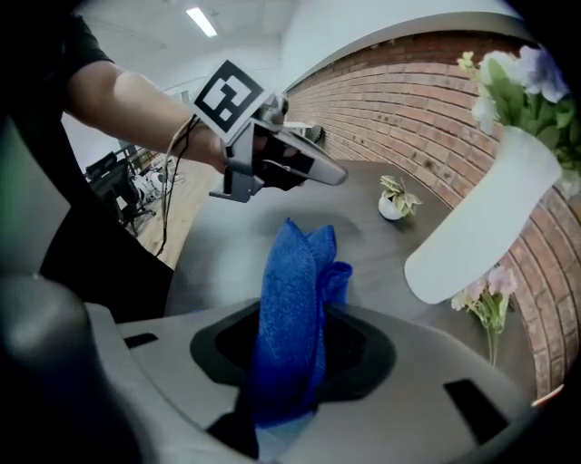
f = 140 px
<question>Which of the two, the point at (192, 142) or the point at (285, 245), is further from the camera? Answer in a sentence.</question>
<answer>The point at (192, 142) is more distant.</answer>
<question>Report the depth value at the blue cloth near (295, 271). Answer in a sentence.</question>
<answer>That's 9.5cm.</answer>
<question>distance from the blue cloth near (295, 271) to the point at (194, 198)? Tell me briefly.</question>
<answer>About 214.1cm.</answer>
<question>More than 10cm between the camera and the point at (280, 323)? Return a boolean.</question>
<answer>False</answer>
<question>Taking 4cm as the threshold, is the point at (315, 285) beyond it from the camera? Return a boolean.</question>
<answer>True</answer>
<question>What's the distance to the point at (296, 347) from the camera position? Tell me briefly.</question>
<answer>About 7.2cm.</answer>
<question>Checking: how far is the point at (375, 135) from my camera right now? Tell me briefly.</question>
<answer>Depth: 62.8cm.</answer>
